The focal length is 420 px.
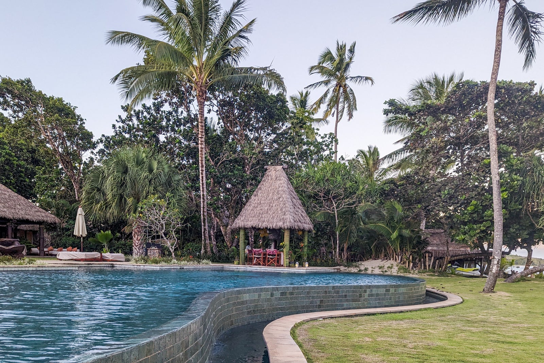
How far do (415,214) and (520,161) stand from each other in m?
5.79

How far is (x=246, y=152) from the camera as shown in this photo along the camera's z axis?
801 inches

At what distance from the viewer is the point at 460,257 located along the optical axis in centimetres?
2080

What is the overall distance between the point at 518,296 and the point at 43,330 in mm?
11637

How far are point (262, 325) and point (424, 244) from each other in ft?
44.7

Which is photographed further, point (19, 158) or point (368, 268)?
point (19, 158)

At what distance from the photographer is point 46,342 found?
4180 mm

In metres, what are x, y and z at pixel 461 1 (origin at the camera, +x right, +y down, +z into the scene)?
(5.84, -5.53, 12.84)

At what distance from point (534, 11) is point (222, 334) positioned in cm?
1299

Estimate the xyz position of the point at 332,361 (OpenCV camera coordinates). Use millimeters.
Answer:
(679, 2040, 4723)

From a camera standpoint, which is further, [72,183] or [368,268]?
[72,183]

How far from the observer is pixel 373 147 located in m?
27.8

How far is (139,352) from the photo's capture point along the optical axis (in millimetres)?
3289

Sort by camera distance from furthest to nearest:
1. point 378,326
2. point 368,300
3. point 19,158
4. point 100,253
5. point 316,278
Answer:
point 19,158, point 100,253, point 316,278, point 368,300, point 378,326

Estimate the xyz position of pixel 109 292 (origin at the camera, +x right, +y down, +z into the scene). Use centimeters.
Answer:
(-332, 226, 852)

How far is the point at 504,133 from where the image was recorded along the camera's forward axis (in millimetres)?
18000

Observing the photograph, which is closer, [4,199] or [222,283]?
[222,283]

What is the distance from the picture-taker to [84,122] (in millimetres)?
25625

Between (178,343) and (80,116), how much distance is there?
24.8m

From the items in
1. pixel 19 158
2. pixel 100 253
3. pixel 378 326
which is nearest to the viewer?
pixel 378 326

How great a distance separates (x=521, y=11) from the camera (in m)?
12.8

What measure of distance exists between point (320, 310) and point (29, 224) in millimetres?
16441

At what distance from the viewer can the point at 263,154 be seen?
850 inches
